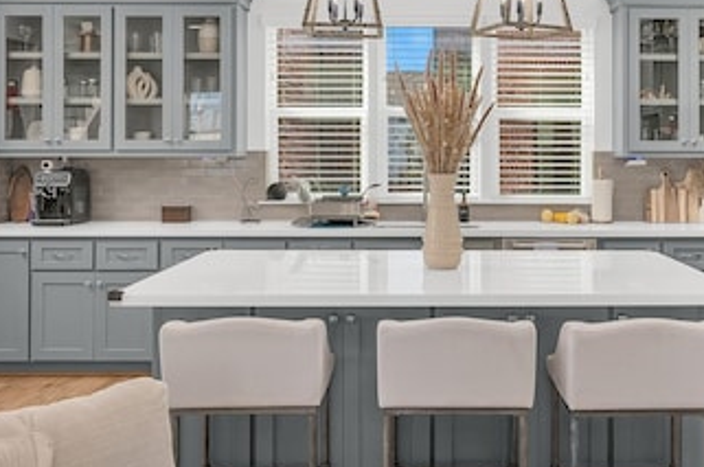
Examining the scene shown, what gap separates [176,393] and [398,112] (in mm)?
3748

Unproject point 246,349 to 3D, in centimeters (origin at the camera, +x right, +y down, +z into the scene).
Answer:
(-34, 38, 300)

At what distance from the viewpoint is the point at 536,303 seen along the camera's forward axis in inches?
119

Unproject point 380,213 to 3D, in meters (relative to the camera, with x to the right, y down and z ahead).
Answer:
(0.22, -0.15, 6.40)

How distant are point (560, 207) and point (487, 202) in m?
0.54

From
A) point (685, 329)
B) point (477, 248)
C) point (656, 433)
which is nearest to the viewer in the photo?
point (685, 329)

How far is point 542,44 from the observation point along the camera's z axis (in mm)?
6260

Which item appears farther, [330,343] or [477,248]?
[477,248]

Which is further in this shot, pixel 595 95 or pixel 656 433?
pixel 595 95

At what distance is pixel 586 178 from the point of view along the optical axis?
20.7 feet

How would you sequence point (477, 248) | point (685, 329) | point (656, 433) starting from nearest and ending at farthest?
point (685, 329)
point (656, 433)
point (477, 248)

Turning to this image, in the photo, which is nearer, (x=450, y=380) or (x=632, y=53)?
(x=450, y=380)

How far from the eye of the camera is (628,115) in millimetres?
5891

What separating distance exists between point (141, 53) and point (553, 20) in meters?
2.97

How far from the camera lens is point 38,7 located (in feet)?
19.8

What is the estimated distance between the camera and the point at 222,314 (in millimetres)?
3483

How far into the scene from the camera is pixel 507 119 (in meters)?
6.34

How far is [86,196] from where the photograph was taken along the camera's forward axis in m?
6.44

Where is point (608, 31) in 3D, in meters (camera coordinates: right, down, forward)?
(1.90, -1.49, 6.13)

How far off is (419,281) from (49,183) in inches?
144

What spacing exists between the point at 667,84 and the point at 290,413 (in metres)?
4.09

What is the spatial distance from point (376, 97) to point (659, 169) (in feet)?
7.17

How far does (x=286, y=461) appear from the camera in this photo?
3533 millimetres
